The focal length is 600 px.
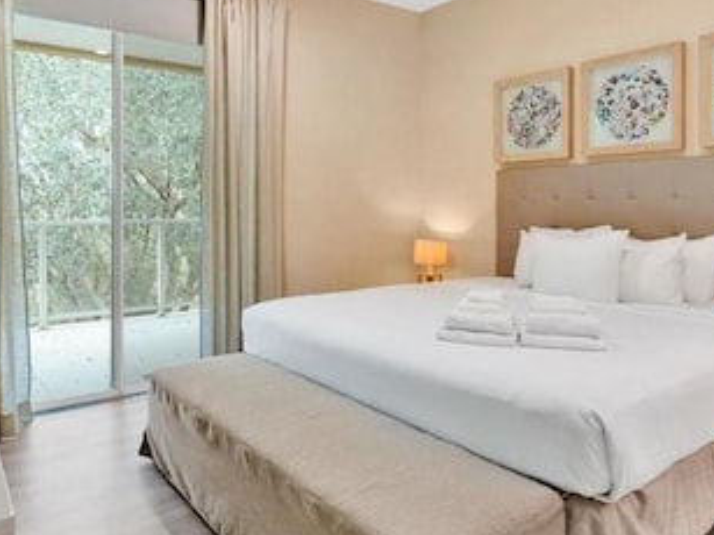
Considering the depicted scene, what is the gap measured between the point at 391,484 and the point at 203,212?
256cm

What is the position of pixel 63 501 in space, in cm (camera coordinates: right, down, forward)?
(-120, 94, 251)

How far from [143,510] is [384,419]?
1108mm

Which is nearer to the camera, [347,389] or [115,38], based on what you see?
[347,389]

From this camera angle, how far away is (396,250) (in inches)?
195

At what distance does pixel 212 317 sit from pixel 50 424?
106 cm

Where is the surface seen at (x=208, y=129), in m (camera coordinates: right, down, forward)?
(-0.95, -0.88, 3.71)

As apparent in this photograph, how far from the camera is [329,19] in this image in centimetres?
437

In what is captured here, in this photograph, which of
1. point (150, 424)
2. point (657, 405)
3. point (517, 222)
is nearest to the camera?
point (657, 405)

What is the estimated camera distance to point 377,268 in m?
4.85

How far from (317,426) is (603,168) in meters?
2.57

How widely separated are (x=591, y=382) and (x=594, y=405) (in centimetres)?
15

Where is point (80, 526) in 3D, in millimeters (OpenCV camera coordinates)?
(-1047, 964, 2328)

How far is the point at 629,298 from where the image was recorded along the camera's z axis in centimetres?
322

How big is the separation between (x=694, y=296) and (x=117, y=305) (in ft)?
10.6

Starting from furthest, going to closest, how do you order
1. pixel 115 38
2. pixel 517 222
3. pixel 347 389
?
pixel 517 222, pixel 115 38, pixel 347 389

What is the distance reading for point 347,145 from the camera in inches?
180

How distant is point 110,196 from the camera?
11.9 ft

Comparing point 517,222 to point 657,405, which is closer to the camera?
point 657,405

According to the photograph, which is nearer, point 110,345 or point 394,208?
point 110,345

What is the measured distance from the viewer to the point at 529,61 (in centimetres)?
411

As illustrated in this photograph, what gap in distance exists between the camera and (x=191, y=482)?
7.90ft

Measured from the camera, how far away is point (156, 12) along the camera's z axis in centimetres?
362
